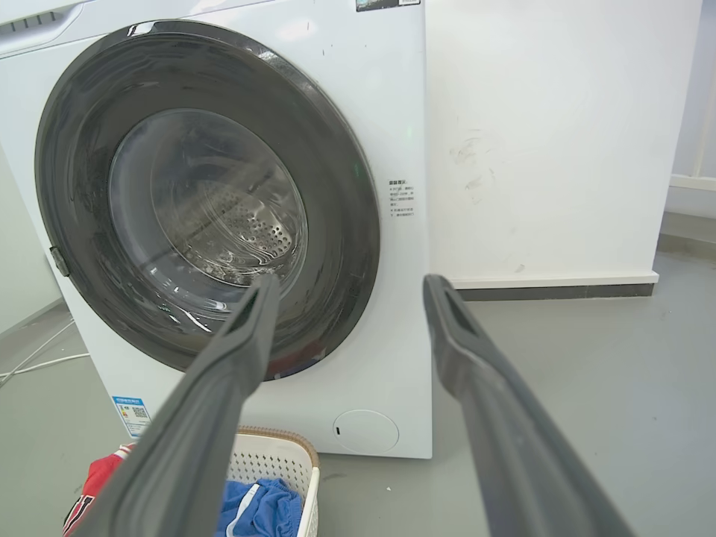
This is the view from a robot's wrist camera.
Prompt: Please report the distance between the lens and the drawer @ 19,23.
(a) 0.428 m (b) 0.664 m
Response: a

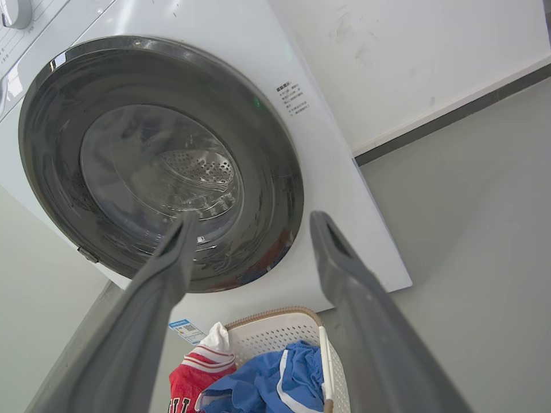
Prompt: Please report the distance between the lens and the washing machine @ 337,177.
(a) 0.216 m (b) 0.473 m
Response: b

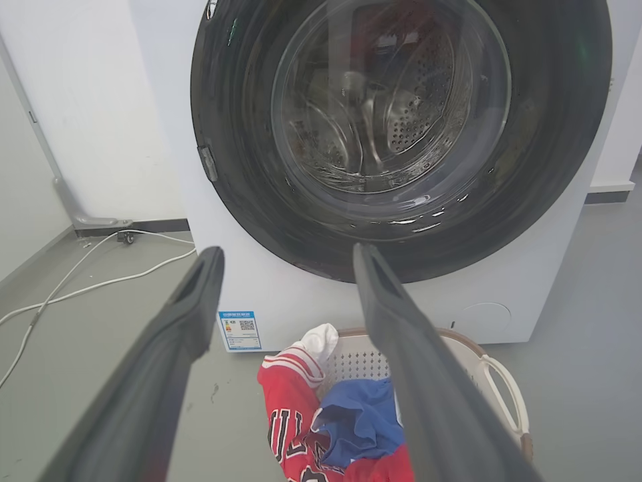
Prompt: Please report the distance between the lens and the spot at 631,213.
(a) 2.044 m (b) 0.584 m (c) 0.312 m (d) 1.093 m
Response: d

